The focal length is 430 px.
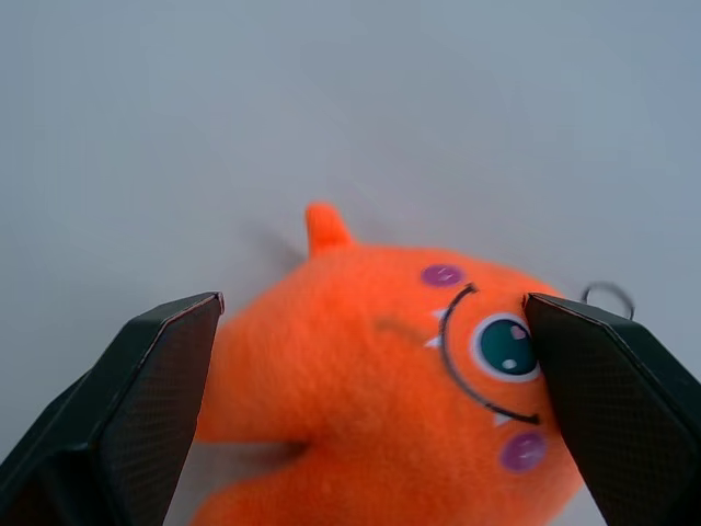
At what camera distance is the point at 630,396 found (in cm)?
6.6

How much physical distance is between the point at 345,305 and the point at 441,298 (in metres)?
0.024

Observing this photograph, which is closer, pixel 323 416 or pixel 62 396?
pixel 62 396

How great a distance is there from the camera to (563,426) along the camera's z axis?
0.275ft

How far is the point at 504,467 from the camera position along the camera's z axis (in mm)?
83

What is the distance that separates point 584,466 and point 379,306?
0.051 meters

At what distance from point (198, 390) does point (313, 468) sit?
0.099 ft

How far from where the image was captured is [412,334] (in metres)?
0.100

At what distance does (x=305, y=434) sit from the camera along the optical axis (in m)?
0.093

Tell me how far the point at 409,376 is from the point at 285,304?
1.34 inches

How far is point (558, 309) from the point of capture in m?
0.086

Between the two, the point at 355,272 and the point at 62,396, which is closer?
the point at 62,396

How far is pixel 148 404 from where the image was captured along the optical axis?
65 millimetres

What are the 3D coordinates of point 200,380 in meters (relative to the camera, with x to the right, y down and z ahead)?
(-0.029, 0.024, 0.088)

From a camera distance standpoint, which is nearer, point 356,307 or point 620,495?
point 620,495

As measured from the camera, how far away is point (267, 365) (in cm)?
9.6

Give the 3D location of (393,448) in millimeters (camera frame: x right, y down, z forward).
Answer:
(10, 37, 86)

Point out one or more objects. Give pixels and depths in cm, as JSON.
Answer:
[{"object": "orange plush toy", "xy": [382, 372], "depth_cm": 9.7}]
